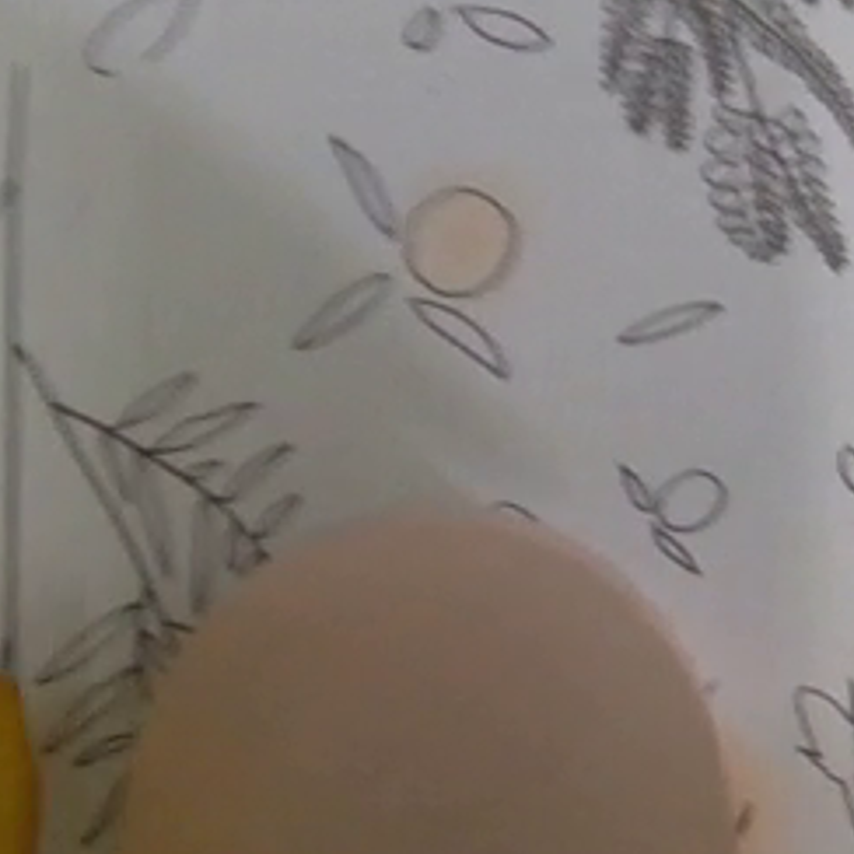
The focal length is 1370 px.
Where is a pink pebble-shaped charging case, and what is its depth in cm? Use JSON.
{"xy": [425, 799], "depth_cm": 7.9}
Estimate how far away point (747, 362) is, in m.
0.112
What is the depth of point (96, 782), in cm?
11.1
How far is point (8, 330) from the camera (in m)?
0.116
